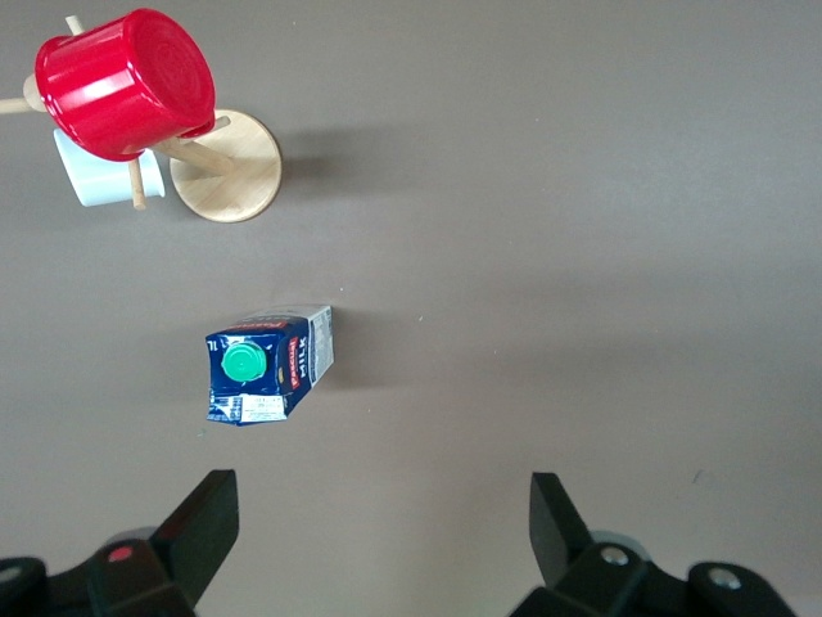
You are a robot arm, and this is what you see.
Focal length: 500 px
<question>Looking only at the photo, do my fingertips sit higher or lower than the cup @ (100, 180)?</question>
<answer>lower</answer>
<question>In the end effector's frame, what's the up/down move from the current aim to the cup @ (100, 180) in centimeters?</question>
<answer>up 15.2 centimetres</answer>
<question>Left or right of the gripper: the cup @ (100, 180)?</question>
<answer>left</answer>
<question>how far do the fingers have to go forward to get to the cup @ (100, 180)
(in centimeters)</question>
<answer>26.6 centimetres</answer>
